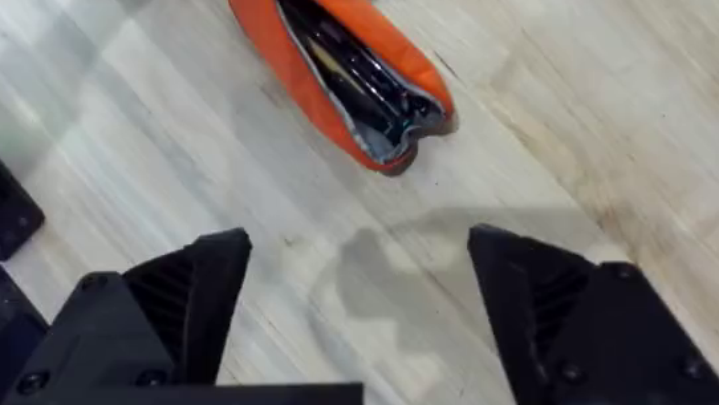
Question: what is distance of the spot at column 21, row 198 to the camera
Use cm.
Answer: ~47.0 centimeters

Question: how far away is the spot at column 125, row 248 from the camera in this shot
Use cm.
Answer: ~46.6 centimeters

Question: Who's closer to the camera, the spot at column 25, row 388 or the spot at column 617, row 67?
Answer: the spot at column 25, row 388

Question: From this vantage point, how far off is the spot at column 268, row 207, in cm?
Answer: ~44.6 centimeters

